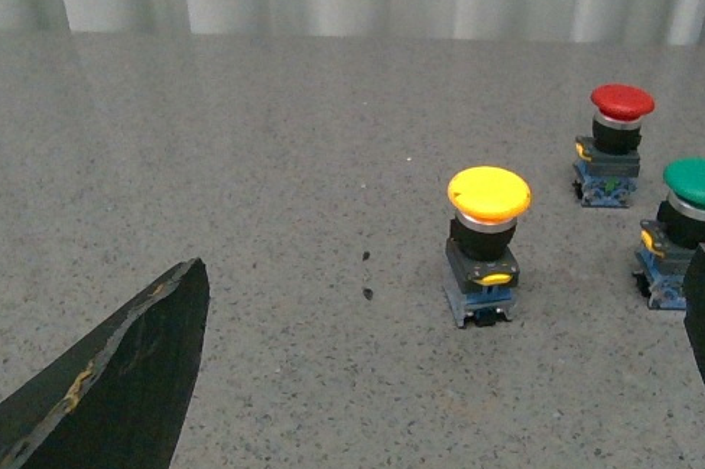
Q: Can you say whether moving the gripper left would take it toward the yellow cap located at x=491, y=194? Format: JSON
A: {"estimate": false}
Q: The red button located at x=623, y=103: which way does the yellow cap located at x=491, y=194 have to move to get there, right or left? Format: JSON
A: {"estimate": "right"}
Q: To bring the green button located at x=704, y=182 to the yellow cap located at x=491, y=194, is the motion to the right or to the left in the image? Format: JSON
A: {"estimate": "left"}
